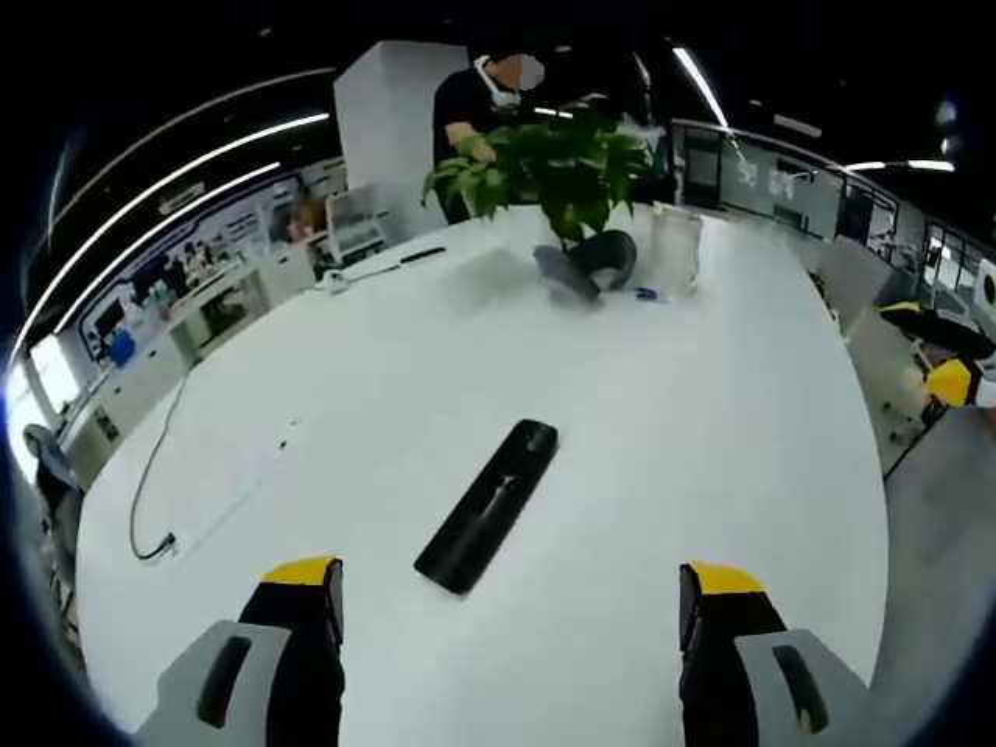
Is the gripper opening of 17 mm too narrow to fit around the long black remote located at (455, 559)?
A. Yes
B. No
A.

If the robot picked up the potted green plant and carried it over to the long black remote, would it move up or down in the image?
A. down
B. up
A.

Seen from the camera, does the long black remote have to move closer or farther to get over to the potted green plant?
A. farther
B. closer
A.

